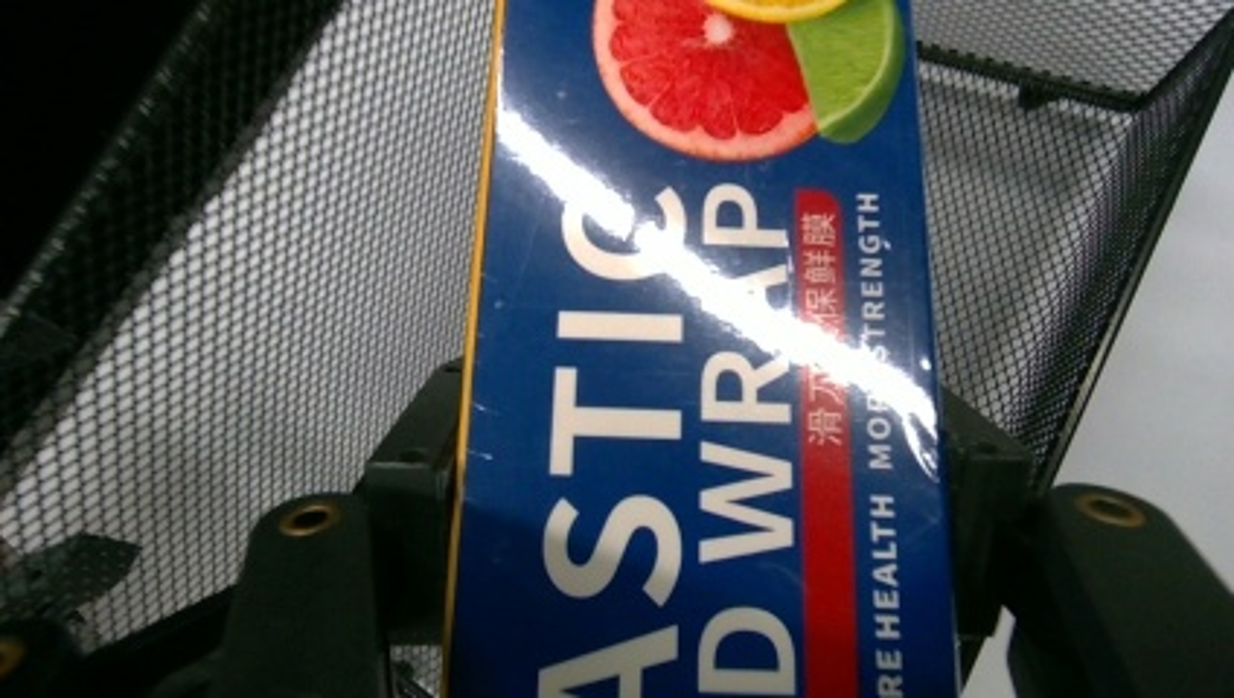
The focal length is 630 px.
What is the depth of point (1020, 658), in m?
0.071
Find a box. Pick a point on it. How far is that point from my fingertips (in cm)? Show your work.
Where the fingertips would meet: at (665, 397), depth: about 11.2 cm
Box: at (699, 437), depth: about 7.3 cm
Forward = object depth - fingertip depth = 7.3 - 11.2 = -3.9 cm
Right of the fingertips: about 0.1 cm
Down from the fingertips: about 0.2 cm
Distance = sqrt(forward^2 + right^2 + down^2) = sqrt((-3.9)^2 + 0.1^2 + 0.2^2) = 3.9 cm
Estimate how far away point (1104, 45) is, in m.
0.196
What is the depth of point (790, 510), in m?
0.071
